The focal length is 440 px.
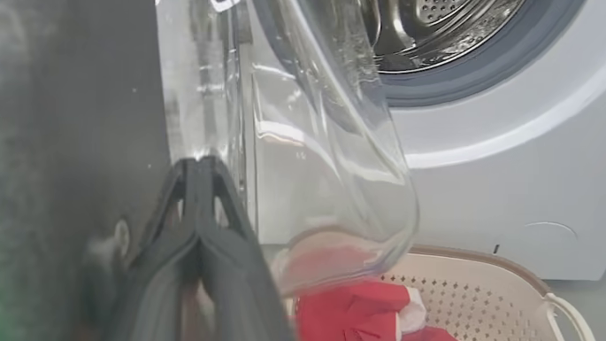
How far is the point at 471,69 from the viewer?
55.5 centimetres

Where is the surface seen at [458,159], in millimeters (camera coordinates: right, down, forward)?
(194, -14, 600)

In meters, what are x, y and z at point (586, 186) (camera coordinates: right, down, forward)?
(0.355, 0.019, 0.620)

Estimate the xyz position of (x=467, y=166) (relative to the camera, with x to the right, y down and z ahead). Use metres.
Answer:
(0.205, -0.005, 0.603)

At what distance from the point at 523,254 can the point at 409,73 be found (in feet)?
1.06

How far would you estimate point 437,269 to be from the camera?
612mm

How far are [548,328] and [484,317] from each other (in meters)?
0.09

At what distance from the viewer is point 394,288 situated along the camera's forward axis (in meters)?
0.60

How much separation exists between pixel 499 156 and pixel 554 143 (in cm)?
6.2

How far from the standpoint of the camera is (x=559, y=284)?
0.75m

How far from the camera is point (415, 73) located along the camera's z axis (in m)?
0.58

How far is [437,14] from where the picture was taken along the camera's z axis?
0.54m

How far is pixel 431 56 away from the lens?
0.57m

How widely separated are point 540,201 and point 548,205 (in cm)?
1.3

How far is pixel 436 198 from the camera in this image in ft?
2.09

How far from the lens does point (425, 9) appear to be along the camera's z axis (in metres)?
0.54

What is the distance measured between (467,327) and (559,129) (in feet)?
0.90
